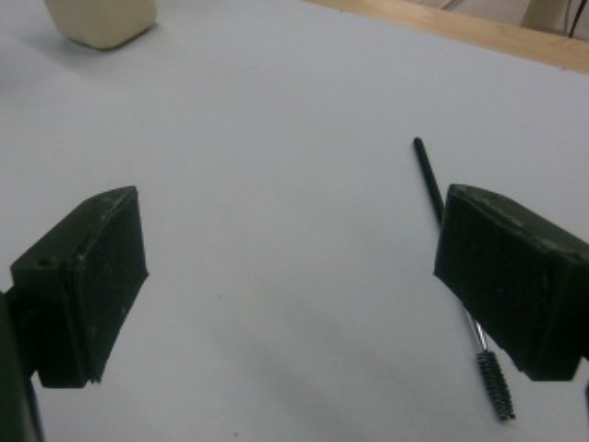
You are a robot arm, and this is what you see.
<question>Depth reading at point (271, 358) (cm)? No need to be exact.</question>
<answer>approximately 18 cm</answer>
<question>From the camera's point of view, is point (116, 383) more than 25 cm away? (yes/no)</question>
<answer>no</answer>
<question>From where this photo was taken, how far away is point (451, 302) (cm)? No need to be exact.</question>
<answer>approximately 19 cm</answer>
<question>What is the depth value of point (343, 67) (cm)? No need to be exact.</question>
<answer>approximately 33 cm</answer>
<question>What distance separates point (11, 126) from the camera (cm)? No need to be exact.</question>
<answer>approximately 29 cm</answer>
